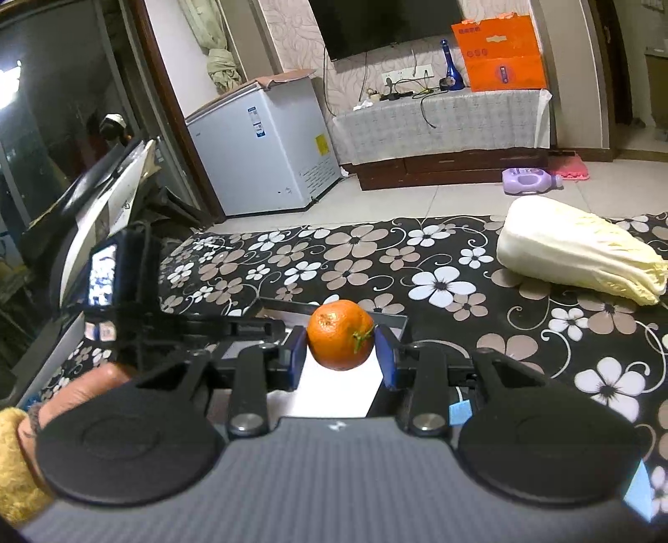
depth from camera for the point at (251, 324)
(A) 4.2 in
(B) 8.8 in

(B) 8.8 in

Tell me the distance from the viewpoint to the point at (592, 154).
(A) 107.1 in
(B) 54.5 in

(B) 54.5 in

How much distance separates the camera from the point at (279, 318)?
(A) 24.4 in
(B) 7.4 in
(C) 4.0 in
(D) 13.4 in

(D) 13.4 in

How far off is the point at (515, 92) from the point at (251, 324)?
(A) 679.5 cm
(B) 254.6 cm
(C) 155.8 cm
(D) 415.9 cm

(C) 155.8 cm

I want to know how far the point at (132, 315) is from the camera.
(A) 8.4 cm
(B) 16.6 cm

(B) 16.6 cm

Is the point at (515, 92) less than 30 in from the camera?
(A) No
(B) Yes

(A) No

